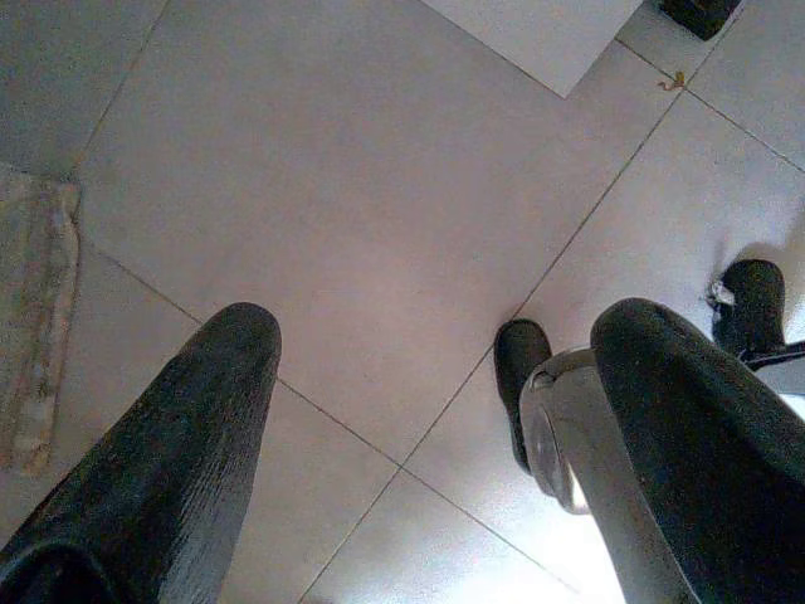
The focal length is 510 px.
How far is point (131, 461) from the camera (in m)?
0.06
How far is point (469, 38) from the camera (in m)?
0.59
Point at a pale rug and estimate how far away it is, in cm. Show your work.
Position in the image: (32, 316)
Opposite edges: (40, 178), (40, 472)
Size in the image = 472 - 178 = 294 px
Actual size: about 38.8 cm
Depth = focal length * actual size / size in the image = 510 * 38.8 / 294 = 67.3 cm
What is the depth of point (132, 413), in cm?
6.9
